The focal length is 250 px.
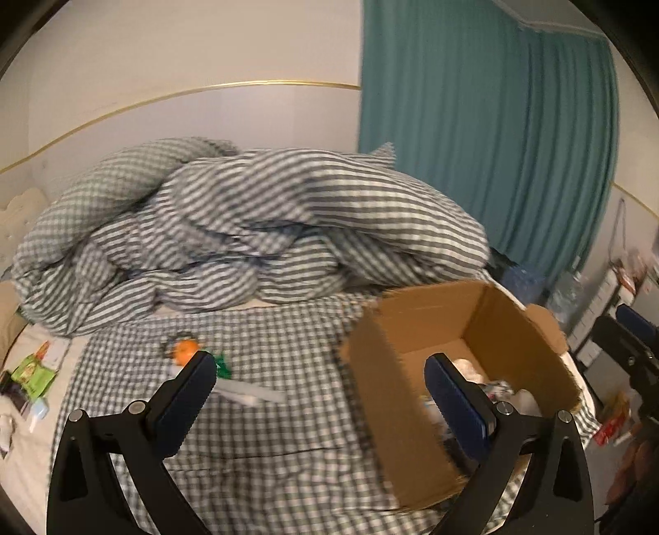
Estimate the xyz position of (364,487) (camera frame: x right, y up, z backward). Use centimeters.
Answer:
(5.8, -26.7, -24.7)

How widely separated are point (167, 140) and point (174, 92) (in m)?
0.803

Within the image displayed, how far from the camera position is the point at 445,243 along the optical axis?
0.386 metres

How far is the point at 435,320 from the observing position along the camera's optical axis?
1.357 ft

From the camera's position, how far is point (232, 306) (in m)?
0.545

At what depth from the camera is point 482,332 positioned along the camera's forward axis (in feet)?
1.333

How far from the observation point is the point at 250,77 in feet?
2.972

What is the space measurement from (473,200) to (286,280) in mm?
1926

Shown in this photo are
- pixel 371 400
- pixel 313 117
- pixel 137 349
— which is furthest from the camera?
pixel 313 117

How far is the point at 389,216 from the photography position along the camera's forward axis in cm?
39.0

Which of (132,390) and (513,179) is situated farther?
(513,179)

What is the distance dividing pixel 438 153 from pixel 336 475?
5.993 feet

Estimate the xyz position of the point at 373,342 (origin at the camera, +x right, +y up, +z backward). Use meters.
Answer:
(0.069, -0.077, -0.317)

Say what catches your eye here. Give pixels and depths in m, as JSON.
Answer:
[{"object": "open brown cardboard box", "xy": [416, 370], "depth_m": 0.412}, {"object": "grey-checked bedsheet", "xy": [267, 340], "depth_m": 0.477}]

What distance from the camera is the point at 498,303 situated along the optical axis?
366 mm

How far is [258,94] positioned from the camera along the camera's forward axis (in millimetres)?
973

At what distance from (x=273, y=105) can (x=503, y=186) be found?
1.954 m

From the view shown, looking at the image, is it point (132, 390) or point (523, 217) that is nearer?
point (132, 390)
